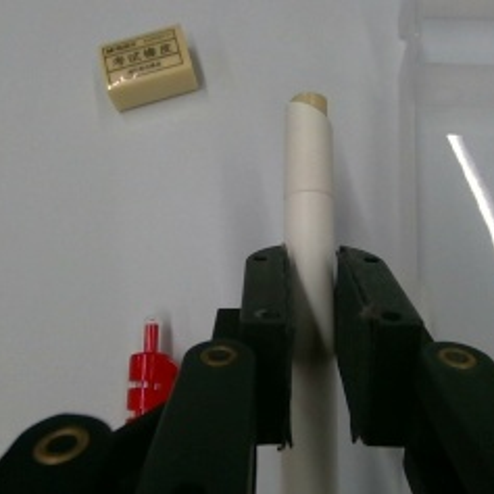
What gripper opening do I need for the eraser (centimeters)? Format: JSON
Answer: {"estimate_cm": 3.0}
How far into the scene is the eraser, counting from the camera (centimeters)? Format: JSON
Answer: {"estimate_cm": 16.2}
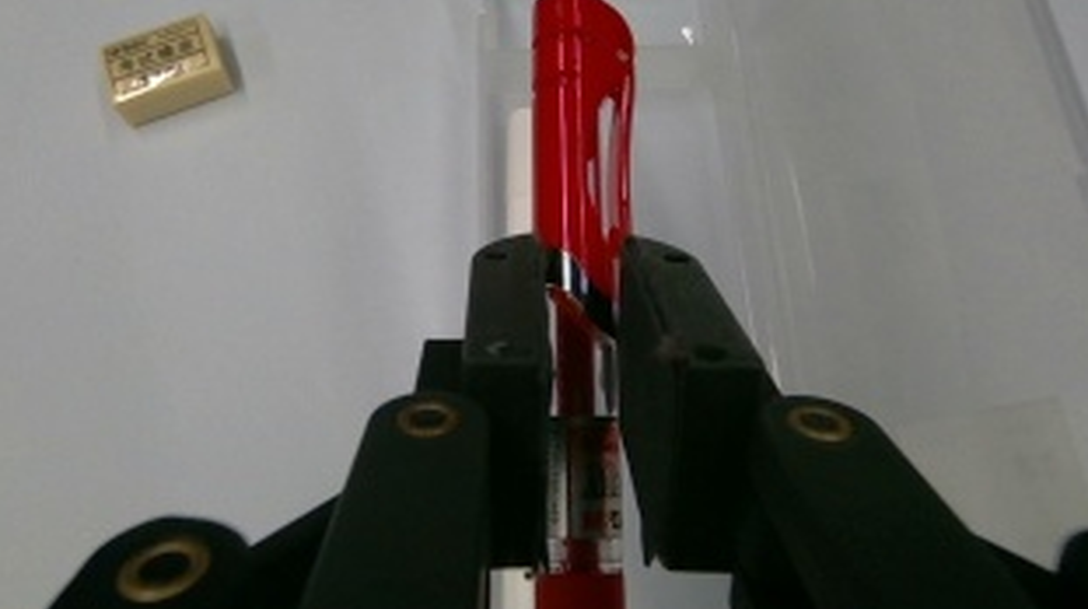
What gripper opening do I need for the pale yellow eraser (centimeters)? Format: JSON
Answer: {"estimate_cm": 3.1}
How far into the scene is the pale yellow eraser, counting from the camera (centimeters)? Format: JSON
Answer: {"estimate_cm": 21.5}
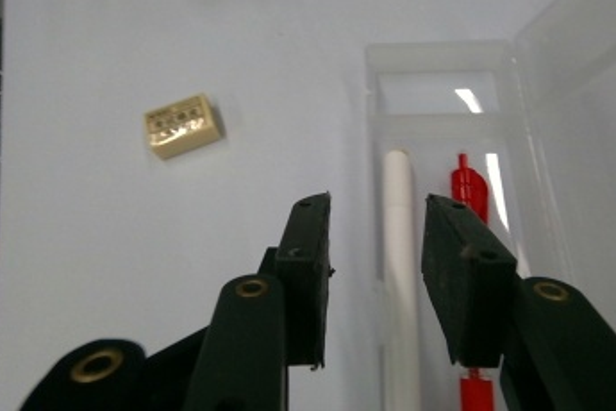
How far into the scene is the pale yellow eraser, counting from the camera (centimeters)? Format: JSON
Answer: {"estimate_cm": 18.8}
